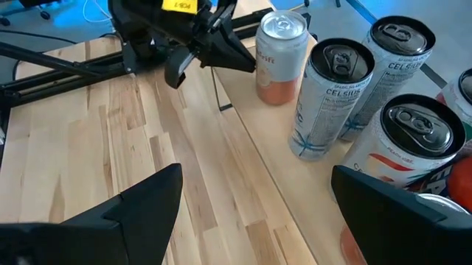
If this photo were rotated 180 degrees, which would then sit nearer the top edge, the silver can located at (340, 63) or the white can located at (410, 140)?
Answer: The white can.
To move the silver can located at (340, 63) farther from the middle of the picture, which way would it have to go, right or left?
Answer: Right.
